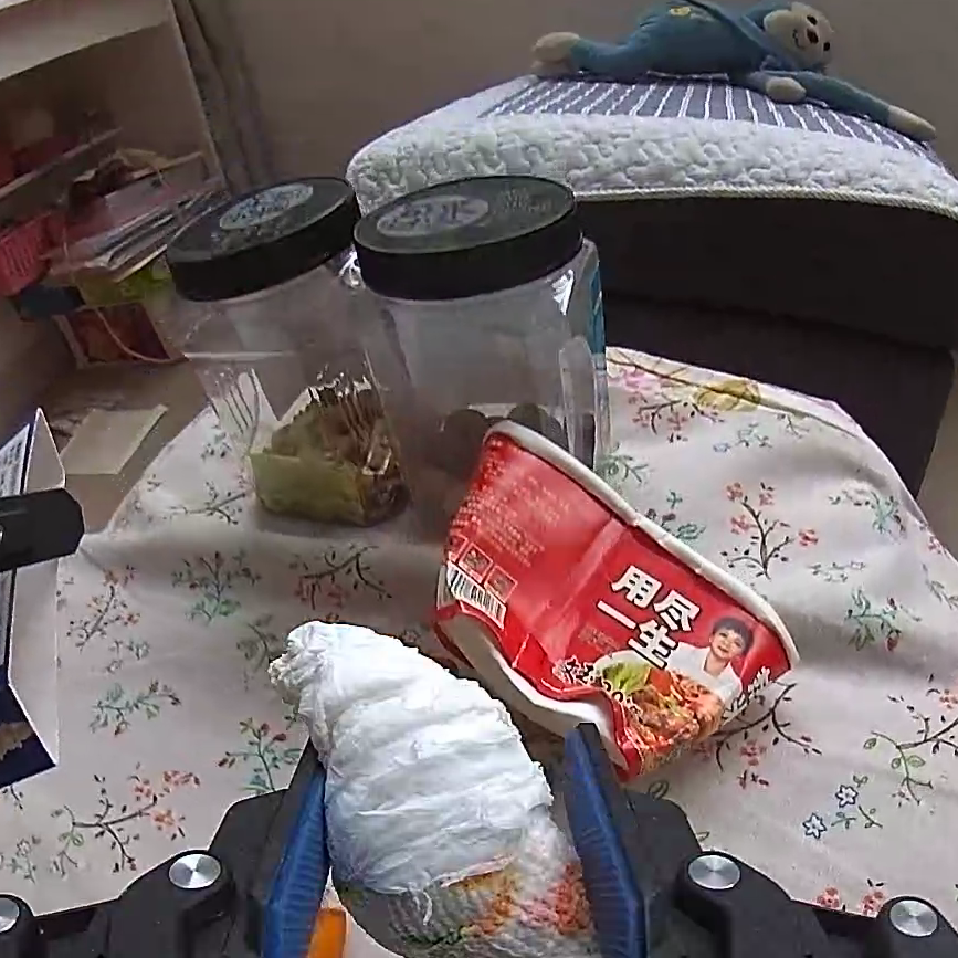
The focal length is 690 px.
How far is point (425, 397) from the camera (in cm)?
28.2
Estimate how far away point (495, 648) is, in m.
0.22
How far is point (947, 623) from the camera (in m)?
0.26
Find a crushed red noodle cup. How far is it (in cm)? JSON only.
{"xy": [571, 600], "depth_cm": 25.1}
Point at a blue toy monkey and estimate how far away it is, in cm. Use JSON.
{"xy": [775, 46], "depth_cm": 53.2}
